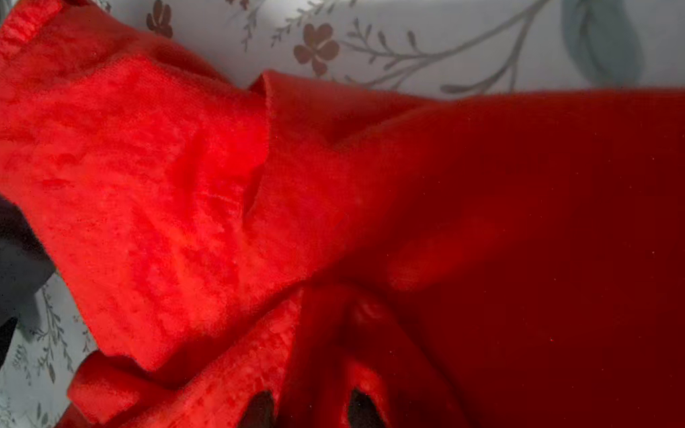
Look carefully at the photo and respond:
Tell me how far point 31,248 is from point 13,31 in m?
0.10

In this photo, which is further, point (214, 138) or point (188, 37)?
point (188, 37)

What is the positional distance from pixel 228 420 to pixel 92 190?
7.3 cm

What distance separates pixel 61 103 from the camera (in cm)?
12.0

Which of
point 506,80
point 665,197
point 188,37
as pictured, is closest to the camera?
point 665,197

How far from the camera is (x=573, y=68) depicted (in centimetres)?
9.2

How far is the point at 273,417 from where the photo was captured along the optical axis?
0.325ft

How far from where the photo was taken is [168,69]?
113 millimetres

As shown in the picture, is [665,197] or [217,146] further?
[217,146]

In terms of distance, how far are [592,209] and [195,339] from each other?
0.12 m

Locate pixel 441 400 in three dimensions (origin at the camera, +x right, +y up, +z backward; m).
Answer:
(0.019, -0.034, -0.095)

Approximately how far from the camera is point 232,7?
0.14 m

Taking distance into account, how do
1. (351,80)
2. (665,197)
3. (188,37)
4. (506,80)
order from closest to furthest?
(665,197), (506,80), (351,80), (188,37)

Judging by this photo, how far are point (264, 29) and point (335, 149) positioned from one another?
60mm

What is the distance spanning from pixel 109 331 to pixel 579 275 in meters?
0.15

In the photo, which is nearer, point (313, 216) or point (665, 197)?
point (665, 197)

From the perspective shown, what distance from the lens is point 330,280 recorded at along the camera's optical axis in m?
0.10

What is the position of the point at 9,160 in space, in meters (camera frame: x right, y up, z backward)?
(-0.104, 0.016, -0.132)

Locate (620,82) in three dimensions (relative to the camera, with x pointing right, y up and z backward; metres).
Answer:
(0.053, 0.024, -0.089)

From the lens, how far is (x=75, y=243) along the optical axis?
5.75 inches

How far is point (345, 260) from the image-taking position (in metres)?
0.10

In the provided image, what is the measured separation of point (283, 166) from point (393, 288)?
3.4 centimetres

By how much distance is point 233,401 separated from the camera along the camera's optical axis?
4.58 inches
